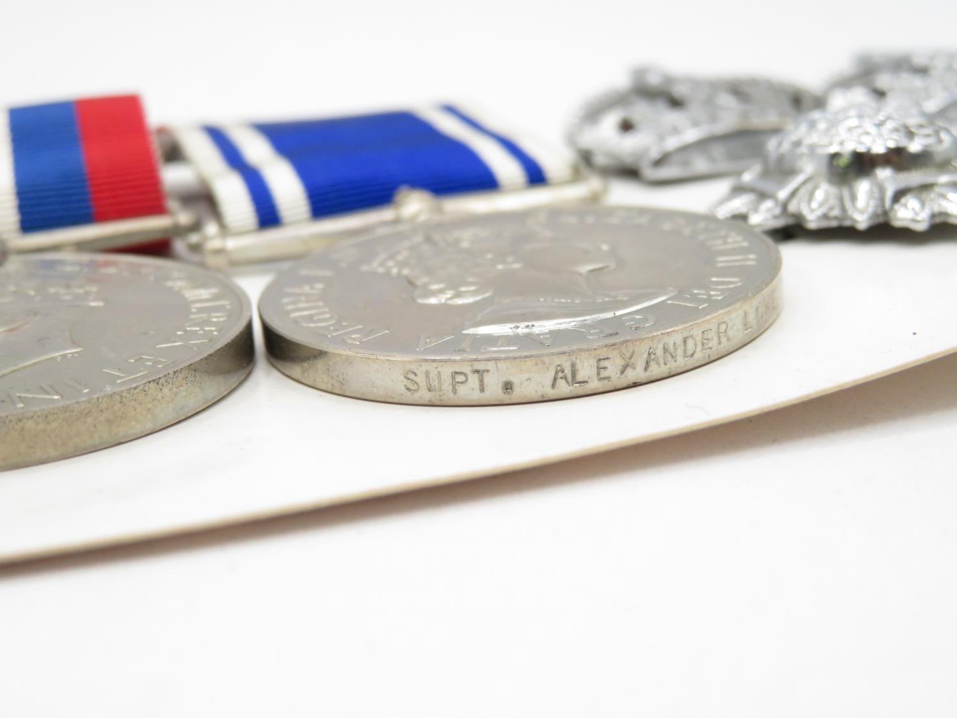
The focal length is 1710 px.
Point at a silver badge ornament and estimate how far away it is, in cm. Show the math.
Pixel: (684, 124)
Edges: (570, 139), (818, 104)
Size in the image = sqrt((818 - 570)^2 + (139 - 104)^2) = 250 px
True size: about 2.4 cm
Distance from the camera = focal length * true size / size in the image = 1710 * 2.4 / 250 = 16.4 cm
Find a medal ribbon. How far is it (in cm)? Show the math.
Pixel: (357, 162)
Edges: (199, 170), (566, 153)
Size in the image = sqrt((566 - 199)^2 + (170 - 153)^2) = 367 px
True size: about 3.3 cm
Distance from the camera = focal length * true size / size in the image = 1710 * 3.3 / 367 = 15.4 cm
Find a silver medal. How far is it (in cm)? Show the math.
Pixel: (520, 306)
Edges: (263, 325), (776, 283)
Size in the image = sqrt((776 - 263)^2 + (325 - 283)^2) = 515 px
True size: about 3.5 cm
Distance from the camera = focal length * true size / size in the image = 1710 * 3.5 / 515 = 11.6 cm
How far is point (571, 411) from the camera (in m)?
0.110
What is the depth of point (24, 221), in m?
0.142
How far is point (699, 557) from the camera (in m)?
0.102
